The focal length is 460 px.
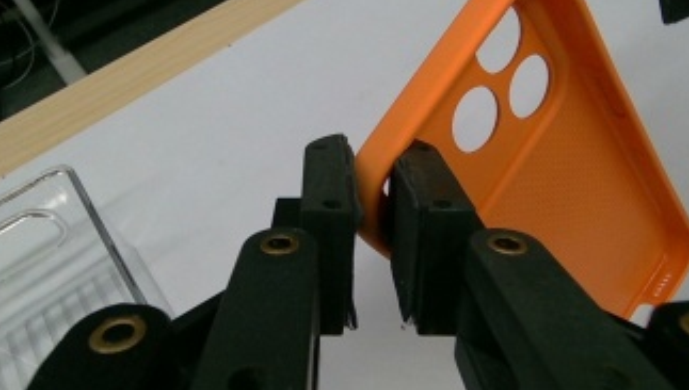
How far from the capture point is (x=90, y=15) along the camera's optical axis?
1665mm

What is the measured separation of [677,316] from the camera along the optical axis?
58mm

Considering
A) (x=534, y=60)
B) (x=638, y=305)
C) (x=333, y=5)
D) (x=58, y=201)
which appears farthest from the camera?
(x=333, y=5)

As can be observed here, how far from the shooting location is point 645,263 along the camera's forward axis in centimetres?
17.2

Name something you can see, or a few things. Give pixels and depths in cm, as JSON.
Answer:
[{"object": "tray", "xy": [5, 263], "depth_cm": 27.8}, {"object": "case", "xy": [570, 167], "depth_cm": 12.5}]

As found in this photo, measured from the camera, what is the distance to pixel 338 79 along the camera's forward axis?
353mm

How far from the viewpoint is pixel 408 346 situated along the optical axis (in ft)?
0.75

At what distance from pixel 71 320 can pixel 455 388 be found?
0.20 metres

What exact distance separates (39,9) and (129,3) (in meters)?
0.30

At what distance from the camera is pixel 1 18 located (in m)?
1.57

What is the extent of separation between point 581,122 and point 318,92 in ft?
0.81

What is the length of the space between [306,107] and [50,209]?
0.18m

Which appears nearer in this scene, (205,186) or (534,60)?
(205,186)

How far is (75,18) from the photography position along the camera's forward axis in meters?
1.66

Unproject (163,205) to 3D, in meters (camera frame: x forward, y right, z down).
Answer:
(0.294, -0.116, 0.007)

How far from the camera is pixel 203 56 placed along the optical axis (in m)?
0.42

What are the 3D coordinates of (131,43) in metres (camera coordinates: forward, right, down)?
(1.529, -0.724, -0.514)

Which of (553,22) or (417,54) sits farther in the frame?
(417,54)
